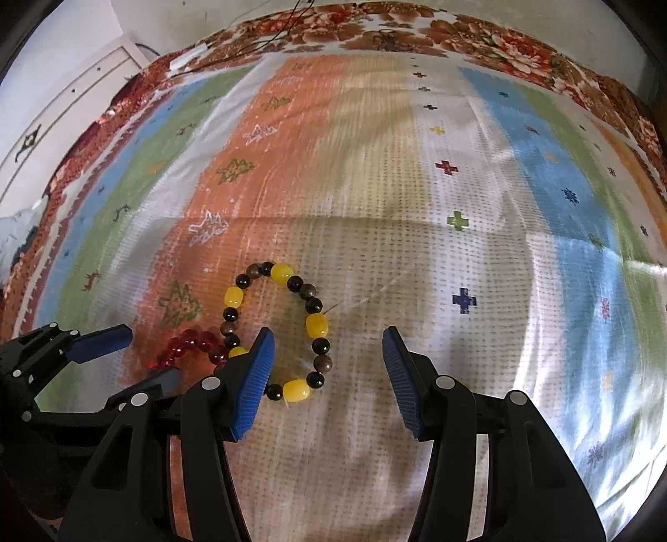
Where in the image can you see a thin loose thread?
[374, 292]

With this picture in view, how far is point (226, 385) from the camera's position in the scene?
75 mm

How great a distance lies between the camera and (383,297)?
0.474 ft

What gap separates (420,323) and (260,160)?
19.5cm

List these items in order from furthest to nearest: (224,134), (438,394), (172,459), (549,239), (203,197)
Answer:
(224,134) > (203,197) > (549,239) > (172,459) > (438,394)

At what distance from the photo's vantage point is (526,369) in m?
0.111

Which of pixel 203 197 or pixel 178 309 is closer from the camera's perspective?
pixel 178 309

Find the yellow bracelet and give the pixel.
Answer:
(277,329)

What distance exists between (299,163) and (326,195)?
0.050 m

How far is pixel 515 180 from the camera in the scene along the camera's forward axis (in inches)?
6.82

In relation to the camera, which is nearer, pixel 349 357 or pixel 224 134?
pixel 349 357

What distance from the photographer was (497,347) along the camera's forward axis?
4.73 inches

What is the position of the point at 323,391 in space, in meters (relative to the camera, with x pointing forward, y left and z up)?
(0.126, 0.005, -0.063)

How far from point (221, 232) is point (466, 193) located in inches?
7.50

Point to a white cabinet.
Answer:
(63, 112)

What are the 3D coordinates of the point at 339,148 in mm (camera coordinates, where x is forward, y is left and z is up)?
(209, -6, 111)

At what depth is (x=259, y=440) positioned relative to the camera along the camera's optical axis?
0.117m

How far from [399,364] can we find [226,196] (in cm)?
19.0

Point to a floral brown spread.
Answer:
(500,46)

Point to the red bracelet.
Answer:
(189, 344)

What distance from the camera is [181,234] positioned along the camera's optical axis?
0.190 m

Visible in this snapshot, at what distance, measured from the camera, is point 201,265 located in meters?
0.172
